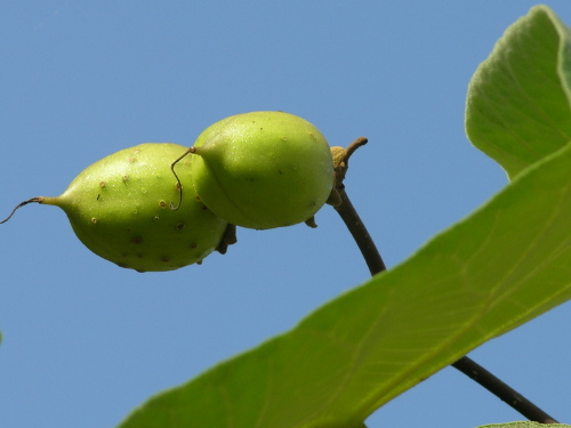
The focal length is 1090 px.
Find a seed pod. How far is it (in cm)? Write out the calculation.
Pixel: (141, 209)
Edges: (38, 198), (220, 236)
Span in the image = sqrt((220 - 38)^2 + (236 - 198)^2) = 186 px
Real span: about 3.4 cm
Depth = focal length * real span / span in the image = 1090 * 3.4 / 186 = 19.9 cm
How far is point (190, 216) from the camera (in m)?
0.199
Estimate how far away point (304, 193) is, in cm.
19.1
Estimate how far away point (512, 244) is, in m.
0.122
